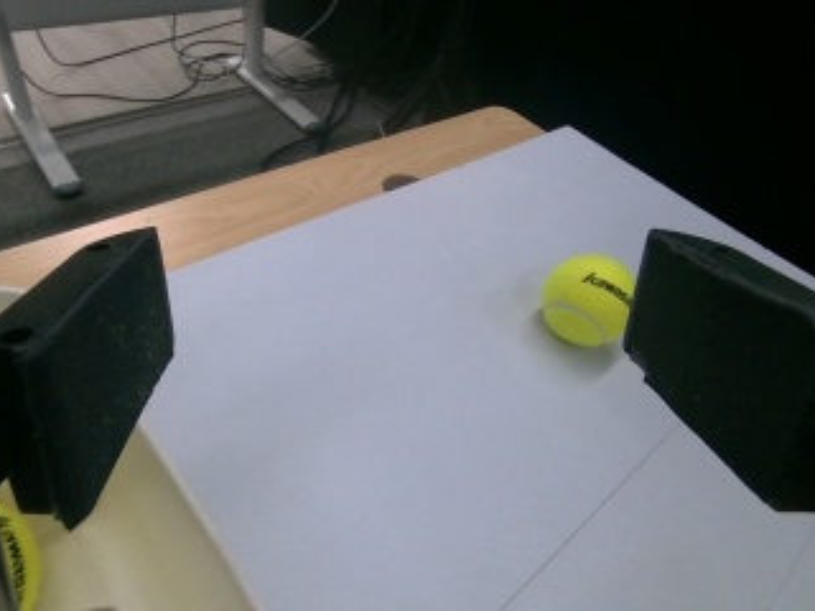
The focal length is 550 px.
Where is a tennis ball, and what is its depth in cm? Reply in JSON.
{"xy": [587, 291], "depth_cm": 37.6}
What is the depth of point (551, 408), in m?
0.37
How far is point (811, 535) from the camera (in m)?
0.34
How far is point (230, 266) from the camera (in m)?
0.41
